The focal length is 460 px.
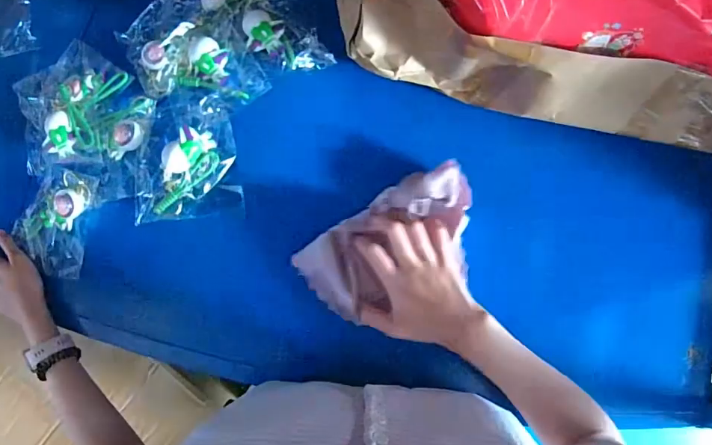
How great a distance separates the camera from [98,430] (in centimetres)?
35.3

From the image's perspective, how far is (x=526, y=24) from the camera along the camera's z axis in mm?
323

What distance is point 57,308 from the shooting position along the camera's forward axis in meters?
0.42

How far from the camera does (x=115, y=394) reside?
0.61m

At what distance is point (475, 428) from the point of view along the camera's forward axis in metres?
0.28

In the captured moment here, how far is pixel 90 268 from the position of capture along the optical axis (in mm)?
430

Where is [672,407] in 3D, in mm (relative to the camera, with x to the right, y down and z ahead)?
(415, 238, 454)

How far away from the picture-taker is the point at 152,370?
70.2cm

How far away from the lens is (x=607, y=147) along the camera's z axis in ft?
1.63

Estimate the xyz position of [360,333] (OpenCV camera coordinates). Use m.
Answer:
(0.006, 0.106, 0.432)

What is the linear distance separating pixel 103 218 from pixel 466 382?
0.40 metres

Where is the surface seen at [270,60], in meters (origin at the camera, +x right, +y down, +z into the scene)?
(-0.092, -0.178, 0.479)

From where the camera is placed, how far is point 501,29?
0.33m
